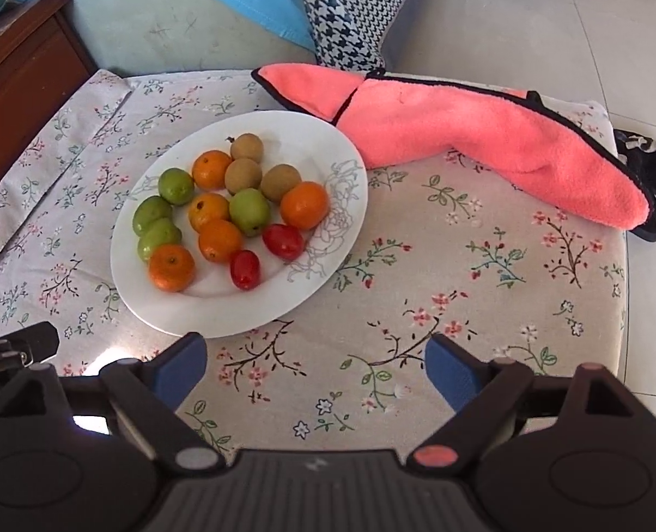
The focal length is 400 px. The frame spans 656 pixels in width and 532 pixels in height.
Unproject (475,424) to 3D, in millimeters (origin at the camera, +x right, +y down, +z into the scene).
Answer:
(27, 29, 67)

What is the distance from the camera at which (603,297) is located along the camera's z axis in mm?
217

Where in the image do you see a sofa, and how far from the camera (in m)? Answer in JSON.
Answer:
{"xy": [190, 25], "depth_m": 0.380}

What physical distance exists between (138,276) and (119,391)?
0.736 ft

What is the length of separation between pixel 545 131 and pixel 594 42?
100.4 cm

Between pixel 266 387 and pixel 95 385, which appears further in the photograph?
pixel 266 387

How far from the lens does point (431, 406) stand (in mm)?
208

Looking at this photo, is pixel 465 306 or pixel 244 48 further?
pixel 244 48

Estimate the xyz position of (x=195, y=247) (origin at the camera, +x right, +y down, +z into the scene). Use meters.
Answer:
(-0.096, -0.013, 0.286)

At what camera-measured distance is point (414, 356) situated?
0.224 meters

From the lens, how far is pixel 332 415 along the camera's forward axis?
0.215 meters

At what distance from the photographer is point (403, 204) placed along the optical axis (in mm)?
279

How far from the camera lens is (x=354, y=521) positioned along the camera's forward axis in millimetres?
45

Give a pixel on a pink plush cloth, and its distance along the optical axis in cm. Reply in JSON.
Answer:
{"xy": [485, 134], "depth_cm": 24.9}

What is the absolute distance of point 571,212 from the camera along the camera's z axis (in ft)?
0.823

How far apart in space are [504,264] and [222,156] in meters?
0.218

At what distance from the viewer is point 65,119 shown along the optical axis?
39.6cm

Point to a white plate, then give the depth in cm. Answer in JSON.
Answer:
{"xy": [131, 281], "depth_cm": 27.2}

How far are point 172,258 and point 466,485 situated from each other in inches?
9.35

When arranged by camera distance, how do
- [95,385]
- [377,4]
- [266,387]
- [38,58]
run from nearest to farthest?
[95,385], [266,387], [38,58], [377,4]
